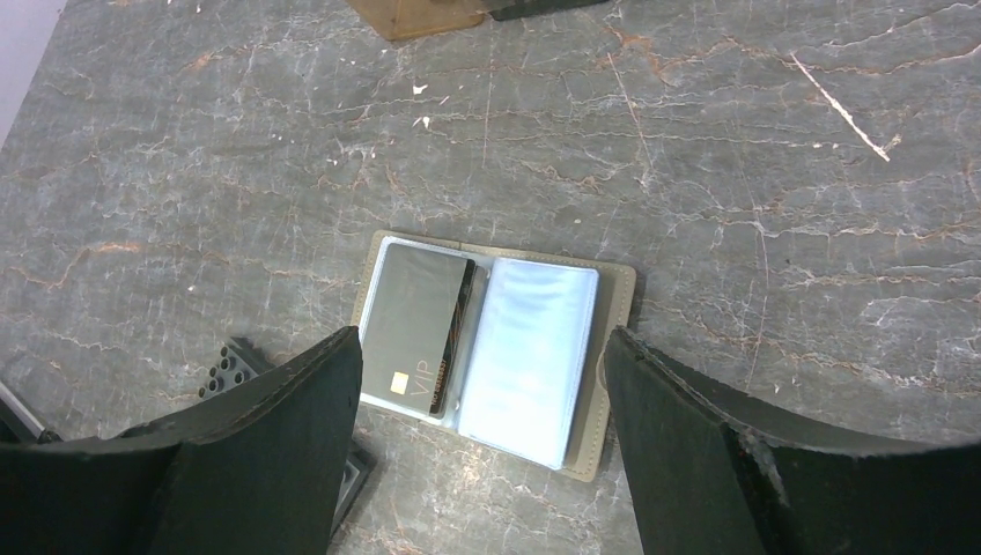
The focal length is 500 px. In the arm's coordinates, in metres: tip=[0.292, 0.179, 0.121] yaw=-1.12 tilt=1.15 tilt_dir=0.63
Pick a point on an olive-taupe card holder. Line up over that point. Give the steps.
Olive-taupe card holder: pixel (618, 276)
Spot straight below the gripper: (562, 355)
Gap right in the image ≈ 0.025 m
Gap up in the image ≈ 0.040 m
Image right, in the arm's axes = (cos(yaw), sin(yaw)) = (cos(-1.12), sin(-1.12)) = (0.436, -0.900)
Image up, in the arm's axes = (-sin(yaw), cos(yaw)) = (0.900, 0.436)
Move = gap right * image right + gap up * image up = 0.025 * (0.436, -0.900) + 0.040 * (0.900, 0.436) = (0.047, -0.005) m
Target = tip + move = (0.292, 0.179) + (0.047, -0.005) = (0.339, 0.174) m
Distance to move = sqrt(0.047^2 + (-0.005)^2) = 0.047 m
Lined up already (within 0.02 m)? 0.047 >= 0.02, so no
